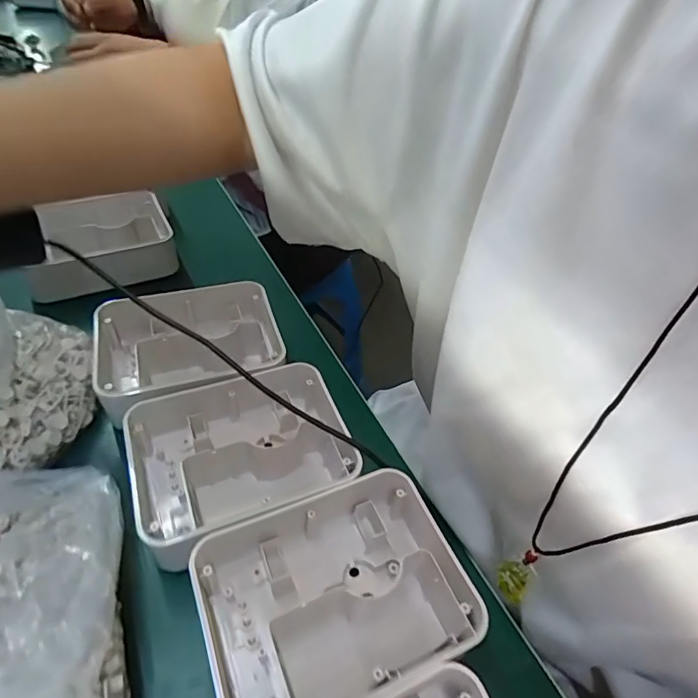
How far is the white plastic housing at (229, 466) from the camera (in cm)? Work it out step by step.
Opposite edges: (135, 528), (345, 424)
Actual size ≈ 15.0 cm
Apparent size = √((345 - 135)² + (528 - 424)²) = 234 px
Focal length ≈ 480 px
Distance from the camera = focal length × actual size / apparent size = 480 × 15.0 / 234 = 30.8 cm
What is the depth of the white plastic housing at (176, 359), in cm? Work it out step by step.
Opposite edges: (92, 373), (269, 303)
Actual size ≈ 14.3 cm
Apparent size = √((269 - 92)² + (373 - 303)²) = 190 px
Distance from the camera = focal length × actual size / apparent size = 480 × 14.3 / 190 = 36.1 cm
